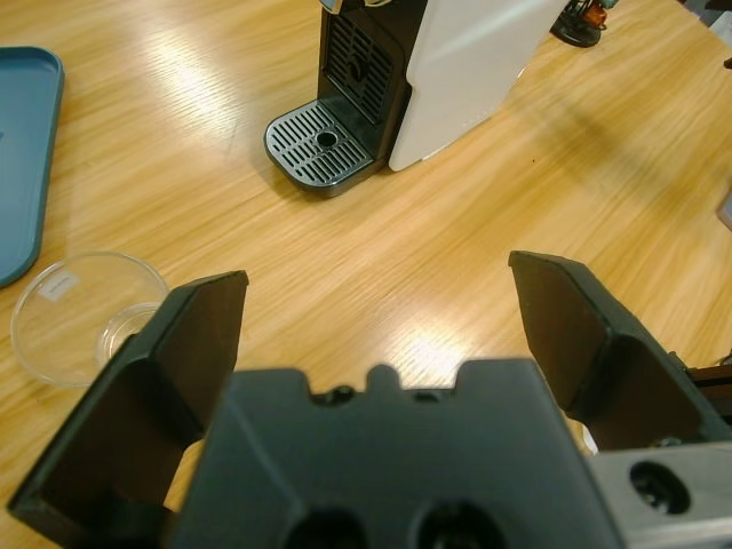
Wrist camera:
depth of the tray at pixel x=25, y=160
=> Approx. 26.7 centimeters
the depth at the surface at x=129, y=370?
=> Approx. 7.0 centimeters
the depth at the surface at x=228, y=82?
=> Approx. 34.0 centimeters
